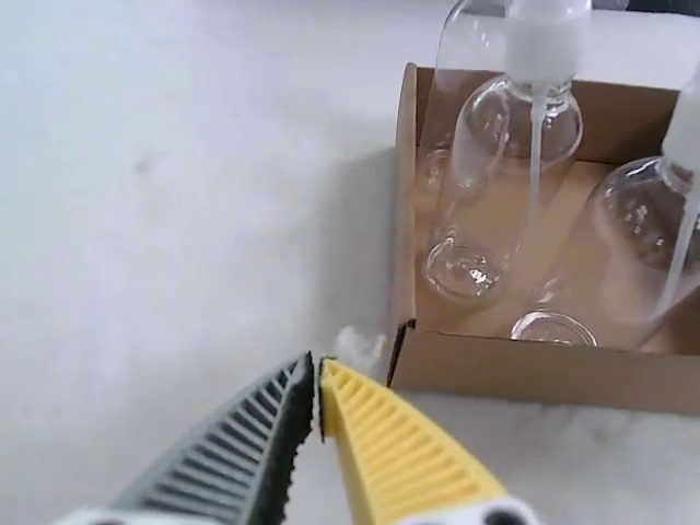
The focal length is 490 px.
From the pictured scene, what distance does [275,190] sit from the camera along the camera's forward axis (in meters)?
0.32

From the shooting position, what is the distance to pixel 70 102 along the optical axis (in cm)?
36.3

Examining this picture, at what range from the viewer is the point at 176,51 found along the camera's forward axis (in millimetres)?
401

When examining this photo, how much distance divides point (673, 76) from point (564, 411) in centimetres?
30.1

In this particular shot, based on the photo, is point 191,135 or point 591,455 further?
point 191,135

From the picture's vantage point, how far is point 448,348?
0.22 m

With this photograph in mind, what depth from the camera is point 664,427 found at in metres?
0.24

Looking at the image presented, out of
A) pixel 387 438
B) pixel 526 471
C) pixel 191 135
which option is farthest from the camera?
pixel 191 135

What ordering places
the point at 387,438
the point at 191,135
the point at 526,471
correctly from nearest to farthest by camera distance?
the point at 387,438, the point at 526,471, the point at 191,135

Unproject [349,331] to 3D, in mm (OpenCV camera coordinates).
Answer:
(-2, 37, 264)

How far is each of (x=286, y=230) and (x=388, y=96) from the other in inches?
5.72

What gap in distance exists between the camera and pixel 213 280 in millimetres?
280

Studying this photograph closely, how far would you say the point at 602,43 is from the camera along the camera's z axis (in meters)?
0.42

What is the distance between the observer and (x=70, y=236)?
0.29 m

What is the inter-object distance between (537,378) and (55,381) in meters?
0.23

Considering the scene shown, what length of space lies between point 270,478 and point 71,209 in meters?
0.27

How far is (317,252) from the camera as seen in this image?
294 mm

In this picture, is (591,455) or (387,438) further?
(591,455)

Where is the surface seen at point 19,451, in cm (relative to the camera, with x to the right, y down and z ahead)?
(-15.2, 8.5, 22.5)

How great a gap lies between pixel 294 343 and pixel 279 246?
0.211 feet

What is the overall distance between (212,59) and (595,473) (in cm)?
38.2

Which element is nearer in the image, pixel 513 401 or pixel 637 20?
pixel 513 401

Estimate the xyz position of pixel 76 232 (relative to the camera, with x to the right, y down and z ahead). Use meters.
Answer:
(-0.164, -0.018, 0.293)
